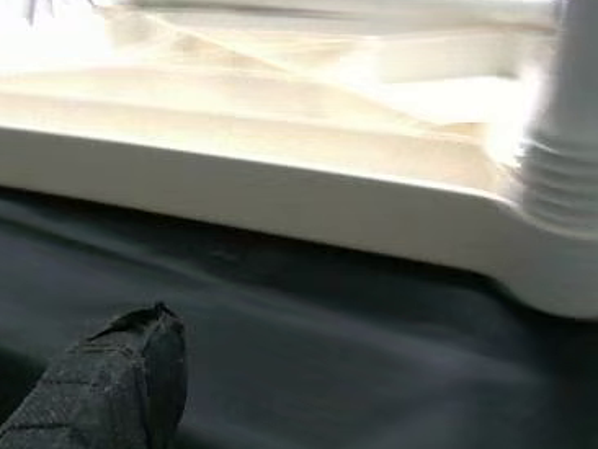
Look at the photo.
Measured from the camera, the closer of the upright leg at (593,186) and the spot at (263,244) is the upright leg at (593,186).
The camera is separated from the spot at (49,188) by 29.4 centimeters.
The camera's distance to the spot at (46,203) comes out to 28.8 centimeters.
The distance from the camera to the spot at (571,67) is 17.7 centimeters.
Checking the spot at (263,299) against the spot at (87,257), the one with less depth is the spot at (263,299).
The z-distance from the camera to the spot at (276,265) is 22.2 centimeters.
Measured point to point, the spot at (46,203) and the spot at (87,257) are 6.2 centimeters apart.
